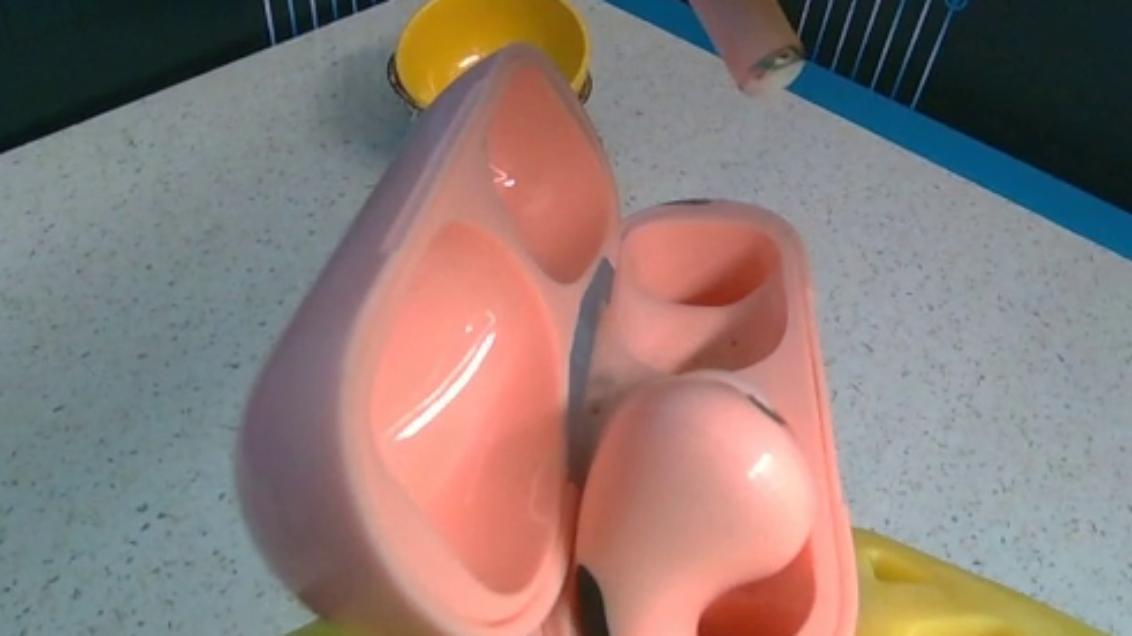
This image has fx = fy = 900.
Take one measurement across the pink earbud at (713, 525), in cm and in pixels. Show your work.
Actual size ≈ 1.5 cm
Edges: (579, 525), (812, 525)
Size in the image = 812 - 579 = 233 px
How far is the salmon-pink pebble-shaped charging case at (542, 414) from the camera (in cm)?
5.8
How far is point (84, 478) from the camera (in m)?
0.37
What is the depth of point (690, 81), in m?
0.68
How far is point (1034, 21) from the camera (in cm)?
63.3
